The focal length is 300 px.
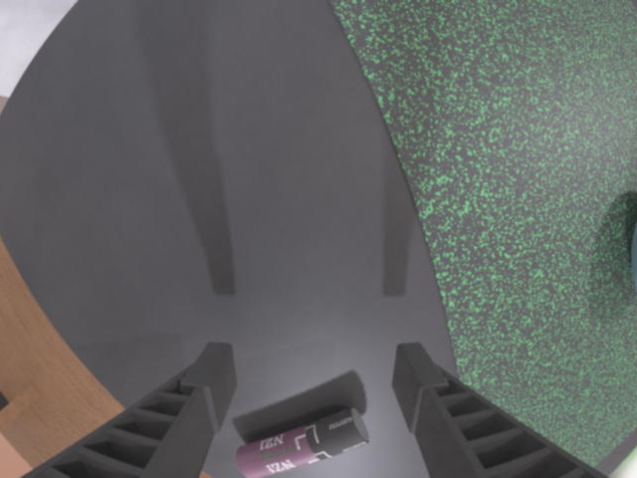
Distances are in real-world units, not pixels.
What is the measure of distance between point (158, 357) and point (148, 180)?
8.8 centimetres

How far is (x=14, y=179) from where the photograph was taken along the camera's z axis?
0.111m

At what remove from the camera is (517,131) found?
111 millimetres

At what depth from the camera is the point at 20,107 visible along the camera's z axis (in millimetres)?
103

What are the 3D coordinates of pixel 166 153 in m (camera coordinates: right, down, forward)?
(-0.065, -0.037, 0.112)

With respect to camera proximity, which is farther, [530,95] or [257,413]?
[257,413]

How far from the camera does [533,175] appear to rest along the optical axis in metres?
0.114

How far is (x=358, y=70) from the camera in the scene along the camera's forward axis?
10.7cm

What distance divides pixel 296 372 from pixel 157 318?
0.072 m

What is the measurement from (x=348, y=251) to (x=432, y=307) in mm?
47

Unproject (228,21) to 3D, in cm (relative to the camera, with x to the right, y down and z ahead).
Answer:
(-4.0, -9.7, 10.2)

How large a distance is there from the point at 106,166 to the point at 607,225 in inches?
10.99

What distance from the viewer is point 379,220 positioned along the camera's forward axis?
0.388 feet

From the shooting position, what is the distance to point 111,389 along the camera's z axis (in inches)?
5.27

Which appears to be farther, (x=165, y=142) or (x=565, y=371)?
(x=565, y=371)

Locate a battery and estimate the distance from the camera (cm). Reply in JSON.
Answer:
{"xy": [304, 445], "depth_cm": 11.8}

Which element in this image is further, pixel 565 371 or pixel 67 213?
pixel 565 371

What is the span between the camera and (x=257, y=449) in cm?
12.5
